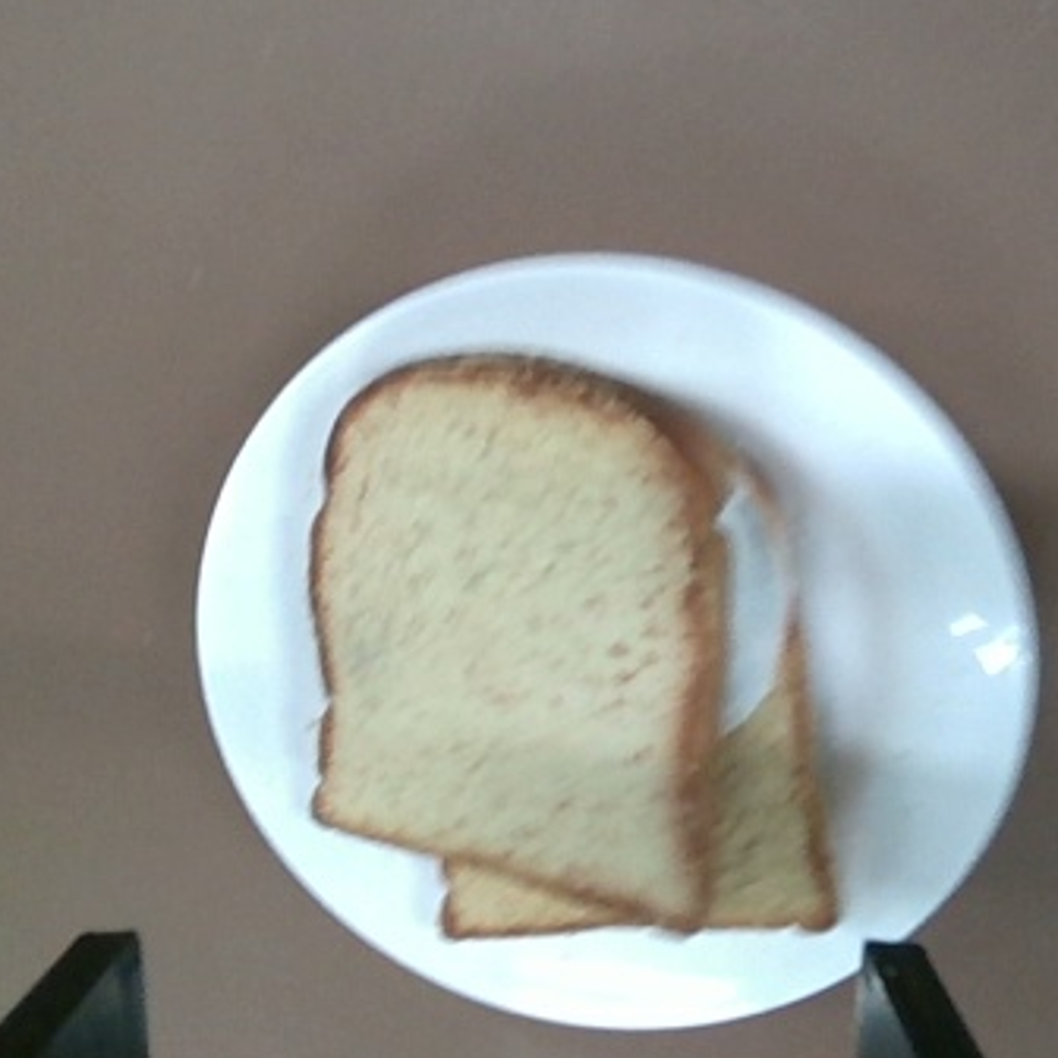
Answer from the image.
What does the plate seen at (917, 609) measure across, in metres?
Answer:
Best guess: 0.231m.
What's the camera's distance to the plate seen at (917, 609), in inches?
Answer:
Close to 12.5in.
